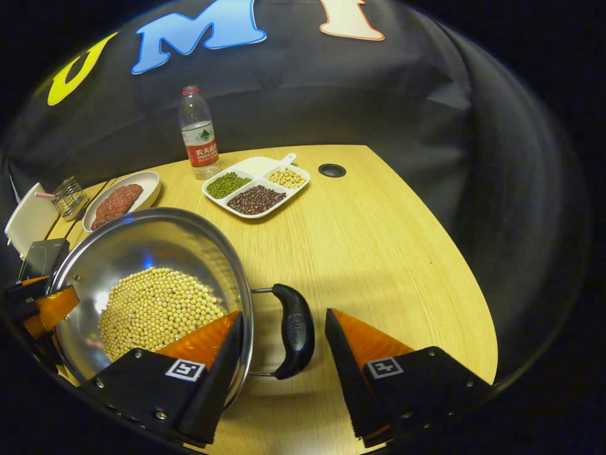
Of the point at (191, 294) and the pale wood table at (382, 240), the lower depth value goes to the point at (191, 294).
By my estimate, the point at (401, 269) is 22.0 cm from the camera.
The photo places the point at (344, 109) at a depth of 41.9 cm.
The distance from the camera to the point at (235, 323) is 11.1 cm.
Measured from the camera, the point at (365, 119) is 44.0 cm away.
